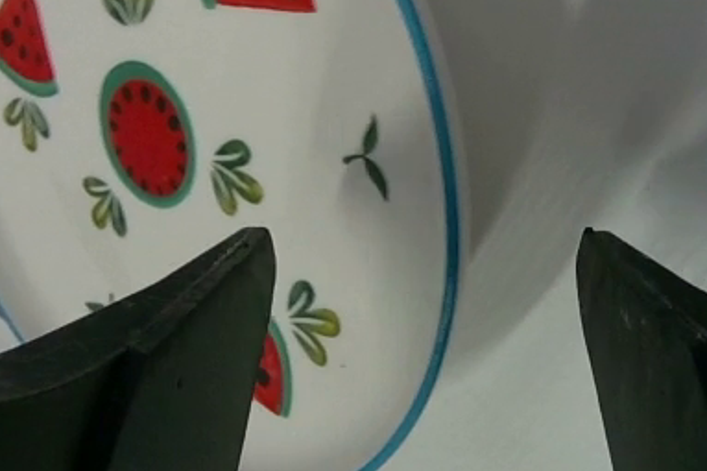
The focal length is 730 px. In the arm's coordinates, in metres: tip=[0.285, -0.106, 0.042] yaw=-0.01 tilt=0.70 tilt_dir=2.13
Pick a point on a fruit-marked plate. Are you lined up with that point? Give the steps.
Fruit-marked plate: at (146, 39)
Where the gripper would land if lowered straight down: (491, 185)
Error right in the image ≈ -0.104 m
Error up in the image ≈ 0.032 m
Image right, in the arm's axes = (cos(yaw), sin(yaw)) = (cos(-0.01), sin(-0.01)) = (1.000, -0.010)
Image up, in the arm's axes = (-sin(yaw), cos(yaw)) = (0.010, 1.000)
Move = error right * image right + error up * image up = -0.104 * (1.000, -0.010) + 0.032 * (0.010, 1.000) = (-0.104, 0.033) m
Goal = tip + move = (0.285, -0.106) + (-0.104, 0.033) = (0.181, -0.073) m
Length of the move = sqrt((-0.104)^2 + 0.033^2) = 0.109 m
Lined up (within 0.02 m)? 0.109 >= 0.02, so no
